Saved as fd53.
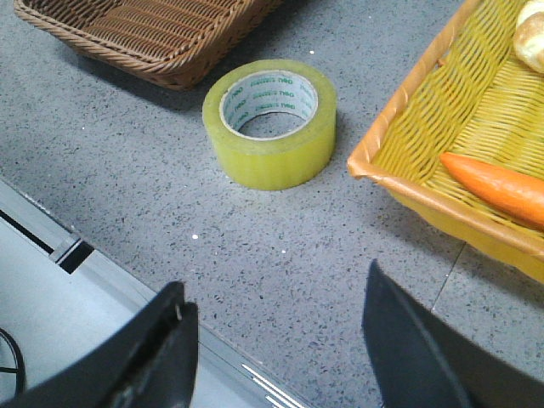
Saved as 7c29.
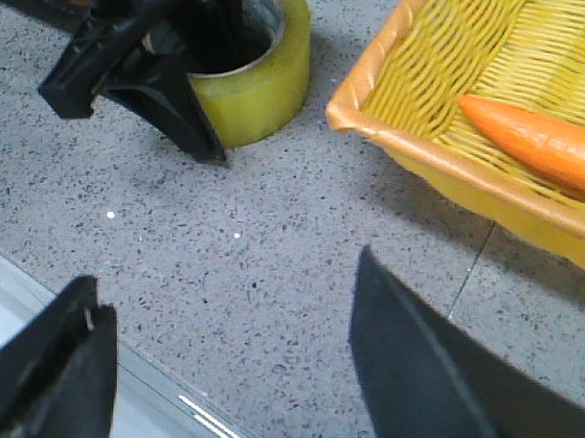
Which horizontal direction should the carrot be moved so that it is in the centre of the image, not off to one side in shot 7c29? Left
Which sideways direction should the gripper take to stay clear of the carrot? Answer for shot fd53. Left
